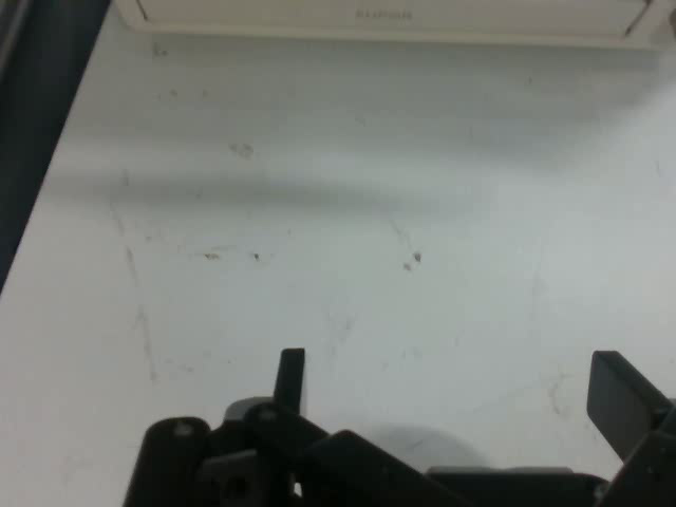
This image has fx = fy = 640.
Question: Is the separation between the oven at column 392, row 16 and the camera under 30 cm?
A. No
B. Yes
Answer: A. No

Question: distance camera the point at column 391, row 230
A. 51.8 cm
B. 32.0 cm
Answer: A. 51.8 cm

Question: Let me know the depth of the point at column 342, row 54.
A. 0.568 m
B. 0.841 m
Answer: A. 0.568 m

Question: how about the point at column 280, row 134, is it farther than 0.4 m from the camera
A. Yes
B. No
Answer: A. Yes

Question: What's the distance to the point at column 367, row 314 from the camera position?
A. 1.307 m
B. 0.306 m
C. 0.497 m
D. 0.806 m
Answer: C. 0.497 m

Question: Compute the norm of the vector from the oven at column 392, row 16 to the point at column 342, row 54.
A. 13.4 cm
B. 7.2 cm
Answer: B. 7.2 cm

